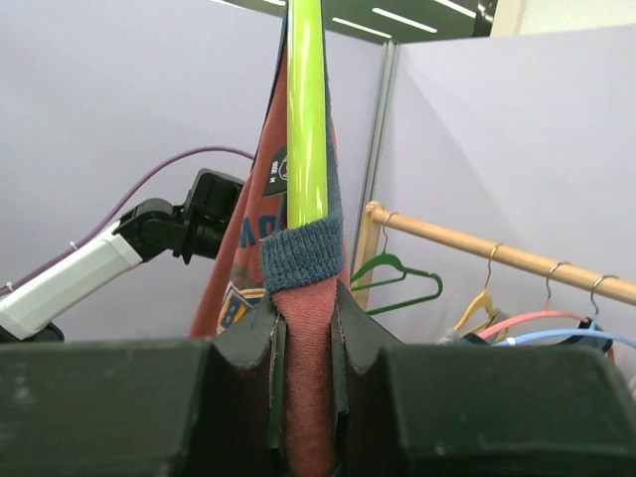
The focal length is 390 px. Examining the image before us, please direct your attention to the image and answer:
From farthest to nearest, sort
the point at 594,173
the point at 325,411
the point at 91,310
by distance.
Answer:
the point at 91,310
the point at 594,173
the point at 325,411

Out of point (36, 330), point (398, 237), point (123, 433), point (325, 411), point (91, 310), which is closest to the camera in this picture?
point (123, 433)

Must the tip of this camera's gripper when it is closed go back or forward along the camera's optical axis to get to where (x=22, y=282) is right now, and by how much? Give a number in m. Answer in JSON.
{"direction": "forward", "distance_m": 0.345}

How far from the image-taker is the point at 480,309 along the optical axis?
74.0 cm

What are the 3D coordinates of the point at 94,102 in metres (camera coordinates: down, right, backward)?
(-0.253, -0.421, -0.722)

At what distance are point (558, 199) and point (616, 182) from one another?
91 millimetres

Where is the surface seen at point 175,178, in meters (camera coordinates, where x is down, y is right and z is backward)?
(-0.130, -0.314, -0.847)

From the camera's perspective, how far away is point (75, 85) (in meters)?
0.70

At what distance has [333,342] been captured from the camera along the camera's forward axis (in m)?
0.08

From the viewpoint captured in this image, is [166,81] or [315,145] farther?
[166,81]

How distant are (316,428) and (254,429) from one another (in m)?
0.04

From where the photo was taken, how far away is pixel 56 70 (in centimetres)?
67.6

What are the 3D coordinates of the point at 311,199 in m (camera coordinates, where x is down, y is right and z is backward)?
(-0.011, -0.002, -0.106)

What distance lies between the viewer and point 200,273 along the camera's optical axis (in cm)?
94.9

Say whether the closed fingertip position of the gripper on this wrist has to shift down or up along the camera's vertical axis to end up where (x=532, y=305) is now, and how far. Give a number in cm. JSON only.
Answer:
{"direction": "down", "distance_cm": 11.8}

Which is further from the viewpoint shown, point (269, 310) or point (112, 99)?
point (112, 99)

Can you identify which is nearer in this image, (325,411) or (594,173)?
(325,411)

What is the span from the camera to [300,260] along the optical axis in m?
0.10

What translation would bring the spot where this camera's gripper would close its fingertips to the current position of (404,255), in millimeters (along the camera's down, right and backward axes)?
(30, 235, -908)

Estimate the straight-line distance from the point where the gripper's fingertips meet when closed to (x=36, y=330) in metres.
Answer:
0.50

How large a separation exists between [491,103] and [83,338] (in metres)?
1.00

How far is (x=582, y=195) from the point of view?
0.67 metres

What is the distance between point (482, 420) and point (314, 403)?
70 millimetres

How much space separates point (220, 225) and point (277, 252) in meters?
0.45

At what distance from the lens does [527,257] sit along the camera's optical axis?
0.56m

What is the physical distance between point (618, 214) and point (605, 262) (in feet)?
0.28

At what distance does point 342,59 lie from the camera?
0.94 metres
